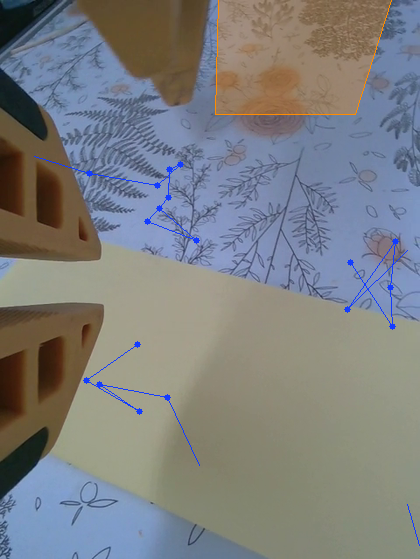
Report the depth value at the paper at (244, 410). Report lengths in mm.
136mm
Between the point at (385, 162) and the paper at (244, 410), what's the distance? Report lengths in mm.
158mm
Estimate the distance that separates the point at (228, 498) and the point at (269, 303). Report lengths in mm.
79mm
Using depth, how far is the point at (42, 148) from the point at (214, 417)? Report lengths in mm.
112mm
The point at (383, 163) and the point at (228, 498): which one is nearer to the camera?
The point at (228, 498)
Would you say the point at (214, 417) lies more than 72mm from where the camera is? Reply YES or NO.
YES
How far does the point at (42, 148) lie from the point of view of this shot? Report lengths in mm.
63mm
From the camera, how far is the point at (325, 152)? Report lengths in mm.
204mm
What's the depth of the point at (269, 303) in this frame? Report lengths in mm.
158mm
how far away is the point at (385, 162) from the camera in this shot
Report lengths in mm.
194mm
